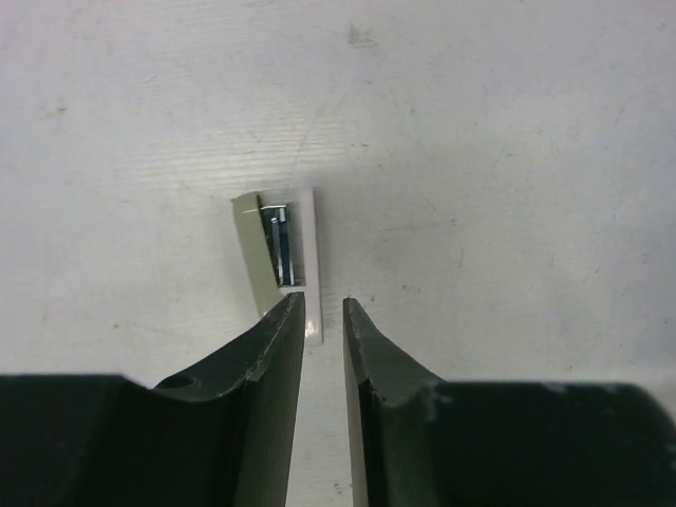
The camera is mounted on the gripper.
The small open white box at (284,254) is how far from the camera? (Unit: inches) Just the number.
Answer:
10.3
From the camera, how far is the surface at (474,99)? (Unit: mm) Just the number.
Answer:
274
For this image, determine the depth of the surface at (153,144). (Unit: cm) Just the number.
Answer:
26.7
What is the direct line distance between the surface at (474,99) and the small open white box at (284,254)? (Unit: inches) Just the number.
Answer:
6.4
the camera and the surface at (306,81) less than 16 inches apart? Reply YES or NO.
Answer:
YES
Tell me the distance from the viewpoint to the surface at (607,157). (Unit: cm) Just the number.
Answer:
28.6
